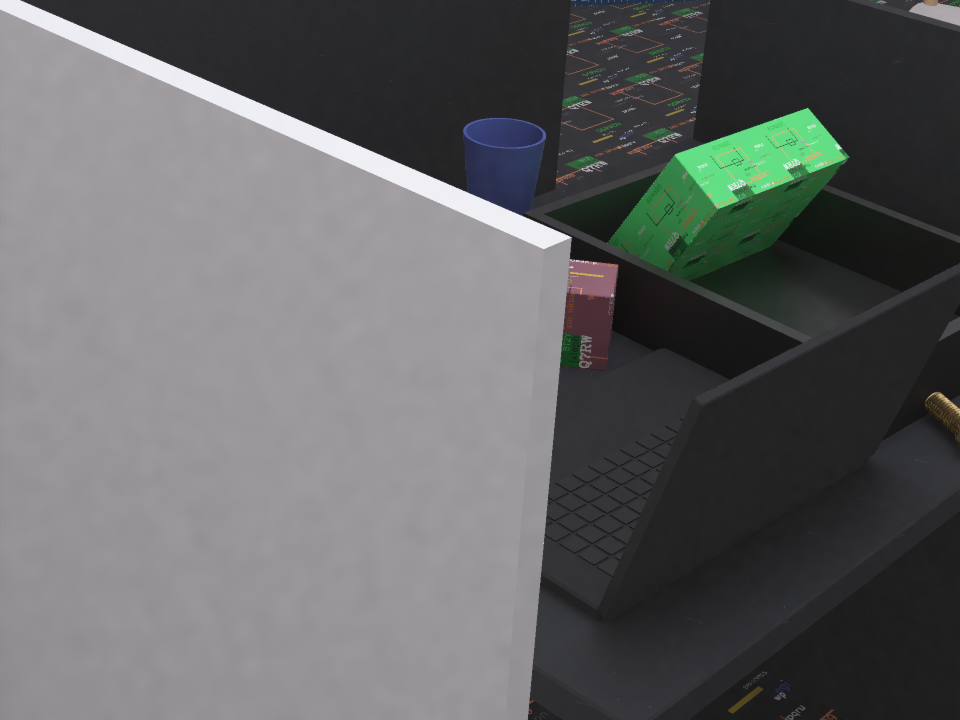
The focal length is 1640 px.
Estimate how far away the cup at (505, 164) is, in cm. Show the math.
Real size ≈ 7.5 cm
Edge pixels: (465, 156), (538, 171)
Size in pixels = √((538 - 465)² + (171 - 156)²) = 75 px
Depth = focal length × real size / size in pixels = 1640 × 7.5 / 75 = 164.0 cm
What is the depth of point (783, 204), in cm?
159.9
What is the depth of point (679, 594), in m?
1.182
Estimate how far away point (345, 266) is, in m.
0.870
